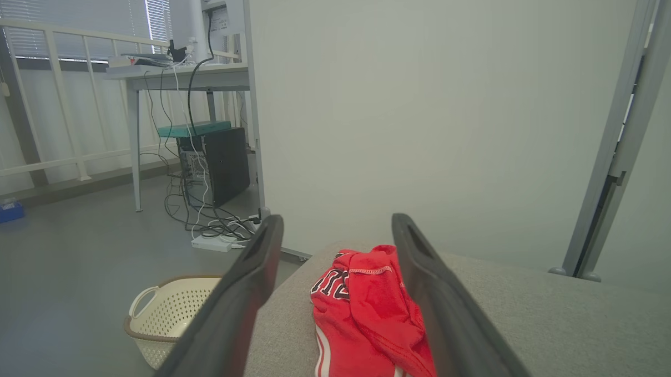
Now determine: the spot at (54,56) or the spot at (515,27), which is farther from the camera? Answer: The spot at (54,56).
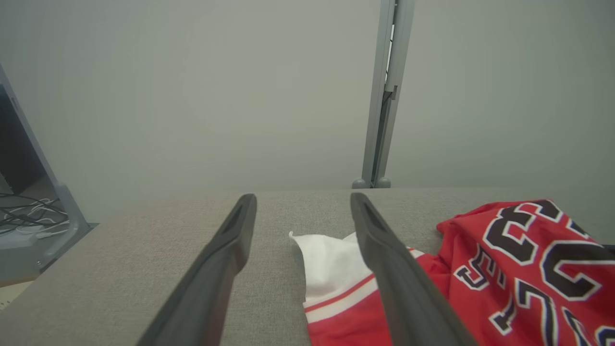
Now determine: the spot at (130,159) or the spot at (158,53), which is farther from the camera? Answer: The spot at (130,159).
